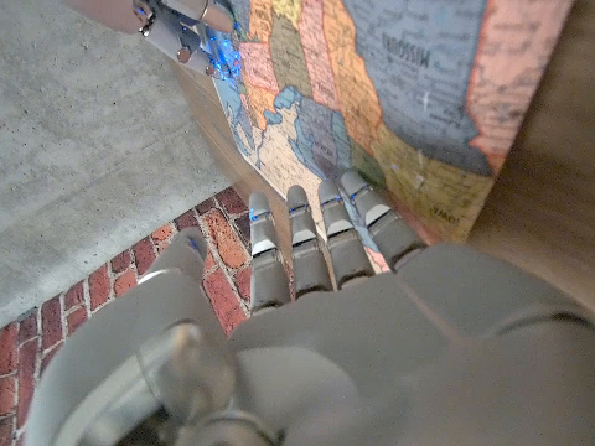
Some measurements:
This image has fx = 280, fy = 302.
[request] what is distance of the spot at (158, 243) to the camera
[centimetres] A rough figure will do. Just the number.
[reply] 71
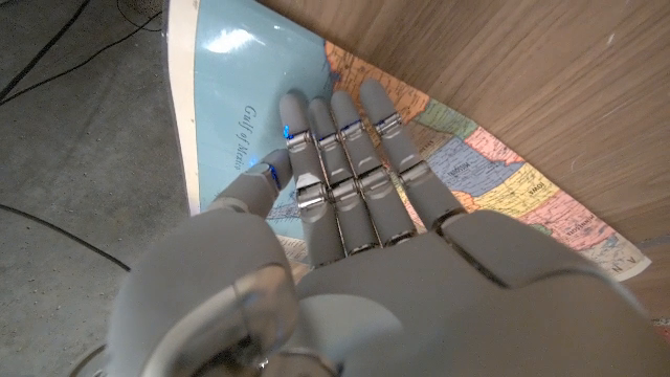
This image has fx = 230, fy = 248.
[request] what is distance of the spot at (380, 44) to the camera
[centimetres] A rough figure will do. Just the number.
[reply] 15
